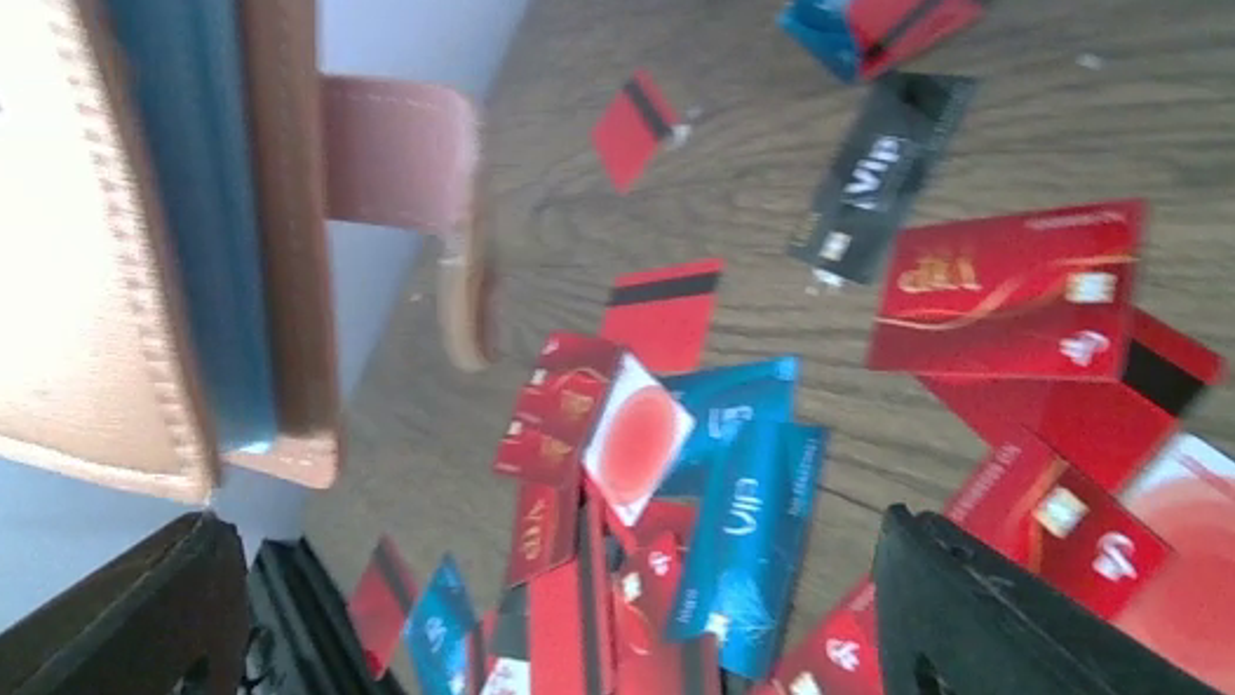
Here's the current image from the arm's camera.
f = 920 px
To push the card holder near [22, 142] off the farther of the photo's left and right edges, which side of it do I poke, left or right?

left

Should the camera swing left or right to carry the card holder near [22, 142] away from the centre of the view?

right

